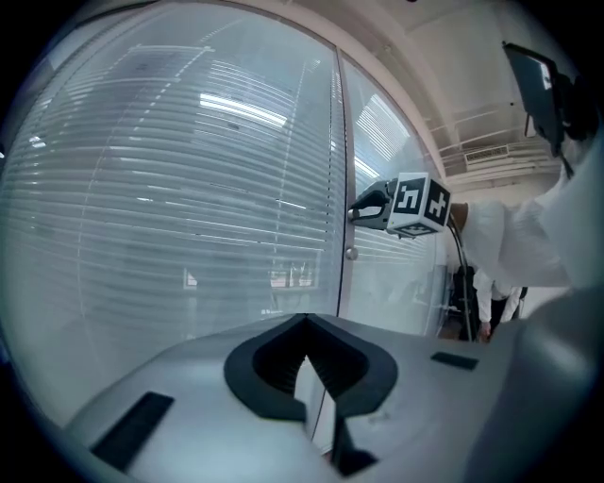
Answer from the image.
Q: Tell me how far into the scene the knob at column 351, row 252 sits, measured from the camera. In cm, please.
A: Somewhere near 33.8 cm.
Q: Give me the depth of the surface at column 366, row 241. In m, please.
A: About 0.392 m.
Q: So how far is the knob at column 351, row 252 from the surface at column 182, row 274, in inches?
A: ~13.6 in
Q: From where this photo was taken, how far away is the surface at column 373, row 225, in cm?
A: Roughly 27.6 cm.
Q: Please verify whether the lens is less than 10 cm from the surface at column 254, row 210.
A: no
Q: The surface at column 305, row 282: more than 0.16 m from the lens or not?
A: yes
